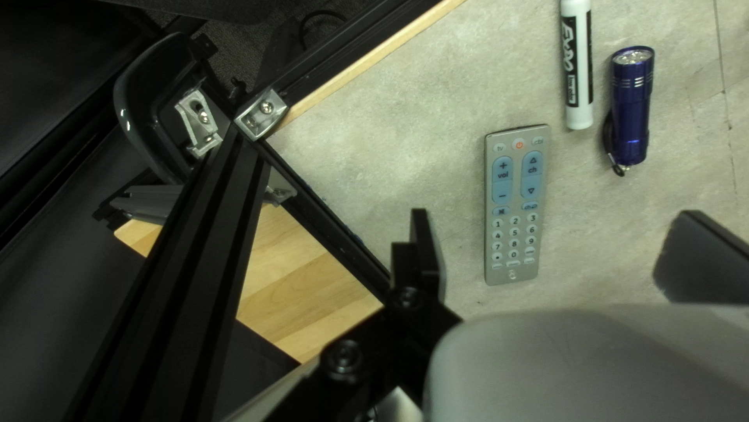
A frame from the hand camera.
- Would the remote control go between two walls 2 cm apart? (yes/no)
- no
